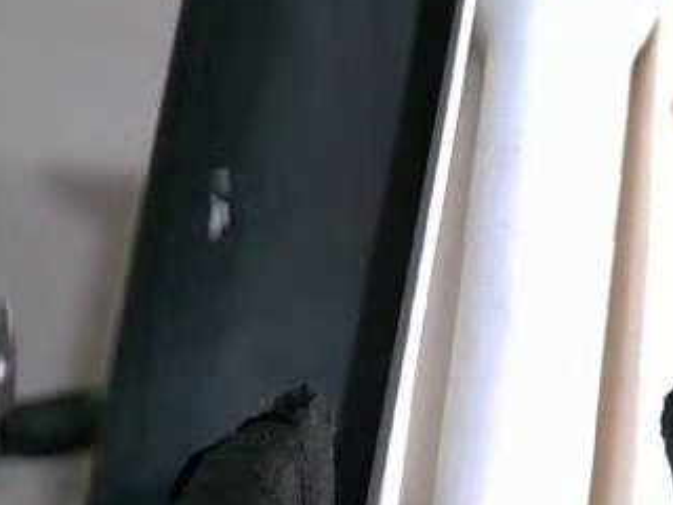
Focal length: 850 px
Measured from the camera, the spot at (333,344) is 20 cm away.
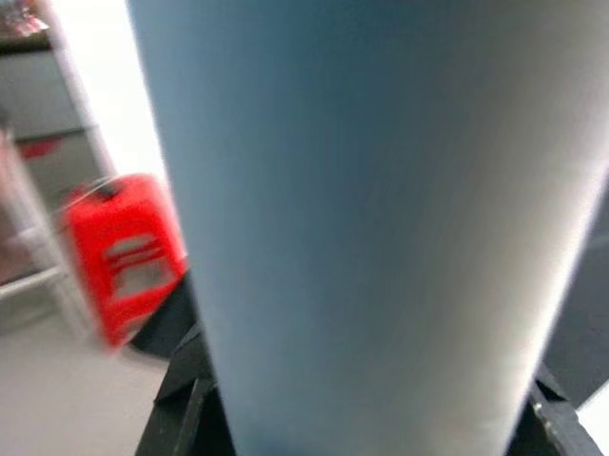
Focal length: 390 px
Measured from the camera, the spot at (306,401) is 6 cm away.
